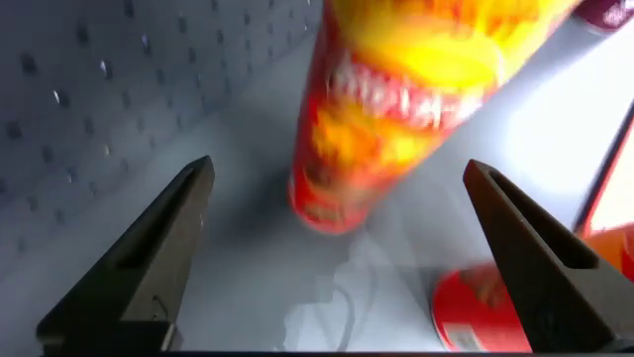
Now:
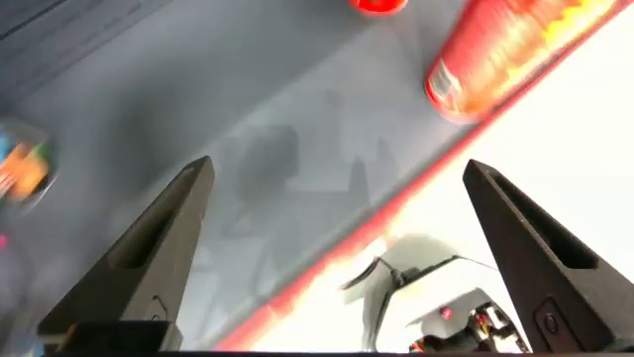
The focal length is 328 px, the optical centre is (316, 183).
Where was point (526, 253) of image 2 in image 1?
on the gripper
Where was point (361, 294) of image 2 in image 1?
out of view
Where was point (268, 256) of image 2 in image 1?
out of view
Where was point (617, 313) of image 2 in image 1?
on the gripper
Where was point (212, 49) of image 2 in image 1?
hidden
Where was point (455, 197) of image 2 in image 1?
out of view
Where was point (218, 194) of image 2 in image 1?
out of view
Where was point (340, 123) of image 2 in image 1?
out of view
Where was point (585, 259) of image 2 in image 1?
on the gripper
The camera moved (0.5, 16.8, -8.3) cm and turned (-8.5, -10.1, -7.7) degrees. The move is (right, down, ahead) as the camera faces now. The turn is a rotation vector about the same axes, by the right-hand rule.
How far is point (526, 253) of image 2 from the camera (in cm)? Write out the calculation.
Same point in image 1: it moves with the camera, so can't triangulate
Depth by eye ≈ 8.9 cm
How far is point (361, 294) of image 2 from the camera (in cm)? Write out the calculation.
Same point in image 1: out of view, so can't triangulate
Depth by eye ≈ 27.6 cm
